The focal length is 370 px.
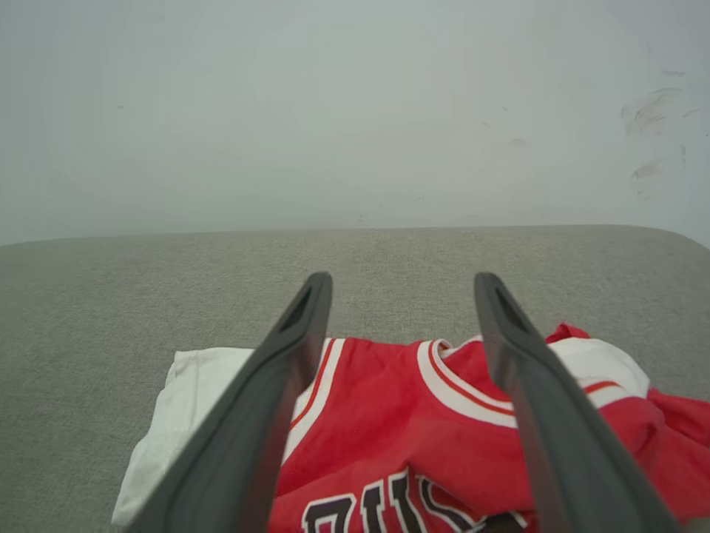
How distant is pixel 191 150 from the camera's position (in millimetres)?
649

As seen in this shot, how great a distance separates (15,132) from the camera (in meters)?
0.694

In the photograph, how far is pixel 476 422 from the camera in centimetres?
18.0

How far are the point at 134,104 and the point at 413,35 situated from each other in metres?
0.465

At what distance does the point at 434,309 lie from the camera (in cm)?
31.5

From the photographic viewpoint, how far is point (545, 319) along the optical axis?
0.954 feet

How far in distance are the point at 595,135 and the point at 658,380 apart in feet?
1.415

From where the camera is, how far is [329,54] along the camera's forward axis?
52.9 centimetres

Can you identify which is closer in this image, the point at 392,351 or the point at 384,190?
the point at 392,351

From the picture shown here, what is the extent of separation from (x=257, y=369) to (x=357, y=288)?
0.912 feet

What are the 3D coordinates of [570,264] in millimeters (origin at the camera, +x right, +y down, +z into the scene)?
(228, -2, 356)

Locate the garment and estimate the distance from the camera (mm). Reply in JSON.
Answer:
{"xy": [401, 445], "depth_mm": 170}

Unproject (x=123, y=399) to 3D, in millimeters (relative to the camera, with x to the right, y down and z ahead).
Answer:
(-169, 97, 282)

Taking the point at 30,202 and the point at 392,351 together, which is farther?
the point at 30,202

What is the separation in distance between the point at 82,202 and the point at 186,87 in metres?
0.345

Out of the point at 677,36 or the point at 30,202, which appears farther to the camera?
the point at 30,202

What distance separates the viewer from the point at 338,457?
0.208 metres

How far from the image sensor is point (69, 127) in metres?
0.670
